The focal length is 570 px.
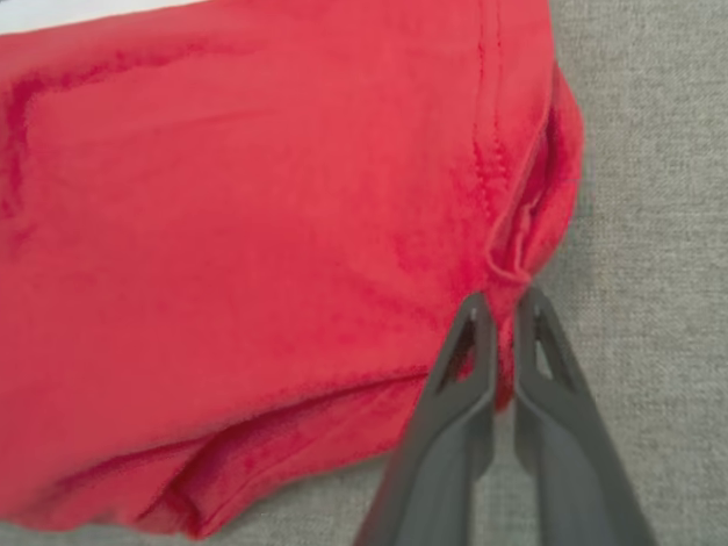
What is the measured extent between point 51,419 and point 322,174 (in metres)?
0.087

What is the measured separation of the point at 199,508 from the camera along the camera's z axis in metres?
0.142

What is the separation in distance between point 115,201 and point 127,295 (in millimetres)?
27

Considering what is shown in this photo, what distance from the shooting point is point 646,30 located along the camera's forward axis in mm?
146

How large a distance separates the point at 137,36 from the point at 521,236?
135mm

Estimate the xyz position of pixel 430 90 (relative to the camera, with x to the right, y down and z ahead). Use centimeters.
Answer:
(1.7, -4.8, 14.9)

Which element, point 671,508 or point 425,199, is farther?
point 425,199

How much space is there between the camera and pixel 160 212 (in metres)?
0.160

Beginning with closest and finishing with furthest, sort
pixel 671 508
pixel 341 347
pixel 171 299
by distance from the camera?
pixel 671 508 < pixel 341 347 < pixel 171 299

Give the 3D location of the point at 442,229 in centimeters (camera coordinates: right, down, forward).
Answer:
(1.9, -1.0, 13.4)

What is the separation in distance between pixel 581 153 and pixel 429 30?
5.9cm

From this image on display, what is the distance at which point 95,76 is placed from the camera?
187 millimetres

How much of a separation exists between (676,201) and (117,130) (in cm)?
15.3

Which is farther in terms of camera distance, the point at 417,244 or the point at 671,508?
the point at 417,244

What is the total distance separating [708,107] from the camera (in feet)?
0.430

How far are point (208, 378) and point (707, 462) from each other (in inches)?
4.42

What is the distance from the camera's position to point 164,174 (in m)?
0.164

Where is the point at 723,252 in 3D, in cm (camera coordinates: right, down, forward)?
(8.2, -0.4, 11.8)

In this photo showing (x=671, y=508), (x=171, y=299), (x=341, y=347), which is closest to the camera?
(x=671, y=508)

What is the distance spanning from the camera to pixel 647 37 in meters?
0.145

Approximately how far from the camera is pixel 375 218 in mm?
140

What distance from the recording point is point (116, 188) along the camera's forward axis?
16.8 centimetres

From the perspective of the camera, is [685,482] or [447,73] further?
[447,73]
